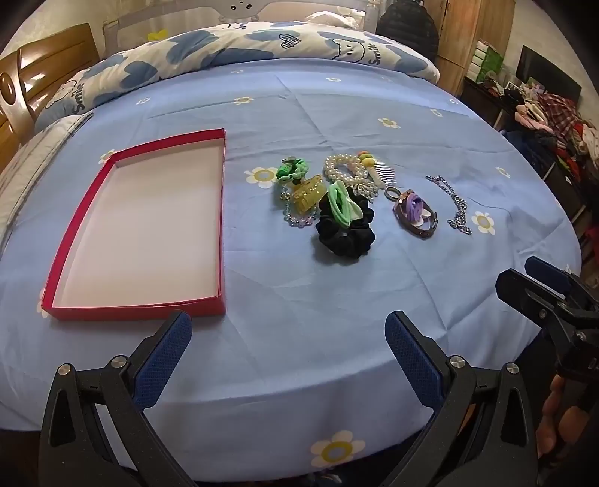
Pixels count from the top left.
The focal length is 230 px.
the camera and the spot at pixel (242, 276) less than 10 centimetres apart?
No
What's the depth of the spot at pixel (166, 398) in this frame (centimeters)? Tell me briefly.
About 12.9 centimetres from the camera.
How far from the camera would you say the spot at pixel (435, 247) is (centimeters)? Tell me briefly.
The camera is 22.7 centimetres from the spot at pixel (435, 247).
